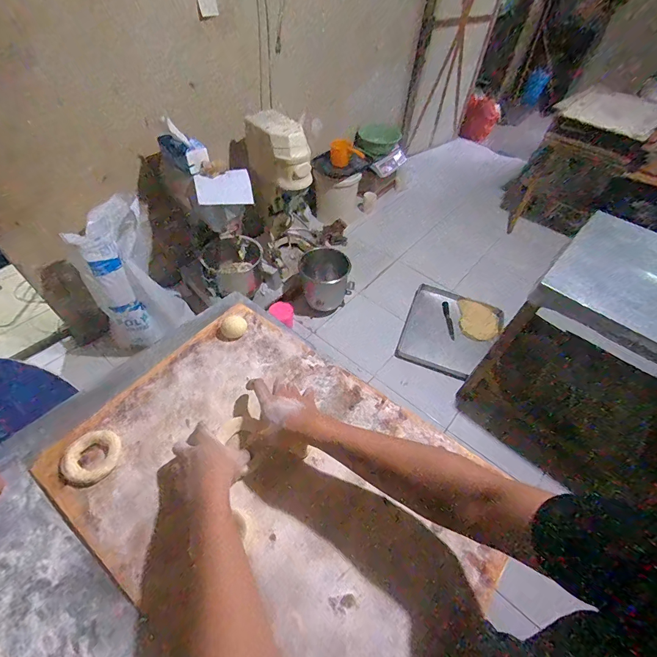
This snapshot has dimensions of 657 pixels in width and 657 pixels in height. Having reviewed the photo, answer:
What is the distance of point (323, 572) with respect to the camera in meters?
0.451

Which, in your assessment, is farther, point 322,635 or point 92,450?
point 92,450

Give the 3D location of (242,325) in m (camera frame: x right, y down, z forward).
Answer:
(-0.174, -0.007, 0.698)

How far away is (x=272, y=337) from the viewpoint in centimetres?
69.2

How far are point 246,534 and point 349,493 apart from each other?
15.4 cm

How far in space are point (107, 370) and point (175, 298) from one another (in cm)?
59.1

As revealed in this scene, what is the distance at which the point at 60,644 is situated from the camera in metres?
0.405

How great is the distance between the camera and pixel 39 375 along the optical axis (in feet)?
2.297

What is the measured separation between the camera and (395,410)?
59.7cm

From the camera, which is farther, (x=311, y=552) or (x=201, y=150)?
(x=201, y=150)

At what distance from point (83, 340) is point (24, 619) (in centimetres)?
162.7

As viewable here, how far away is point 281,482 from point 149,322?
1.431 metres

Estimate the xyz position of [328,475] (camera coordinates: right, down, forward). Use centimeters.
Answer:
(0.0, 22.6, 52.8)

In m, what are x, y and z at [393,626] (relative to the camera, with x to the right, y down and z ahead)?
(0.079, 0.361, 0.418)

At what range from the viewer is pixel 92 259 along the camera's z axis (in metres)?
1.370

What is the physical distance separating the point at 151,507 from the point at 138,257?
1.379 m

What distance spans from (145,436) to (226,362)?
0.580 feet

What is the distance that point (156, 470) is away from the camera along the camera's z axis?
1.729ft

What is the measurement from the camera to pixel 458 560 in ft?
1.511

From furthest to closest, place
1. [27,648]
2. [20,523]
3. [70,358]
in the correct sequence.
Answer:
[70,358]
[20,523]
[27,648]

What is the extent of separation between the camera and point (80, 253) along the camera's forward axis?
135.1cm

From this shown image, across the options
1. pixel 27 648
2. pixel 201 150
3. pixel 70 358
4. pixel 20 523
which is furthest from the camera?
pixel 70 358
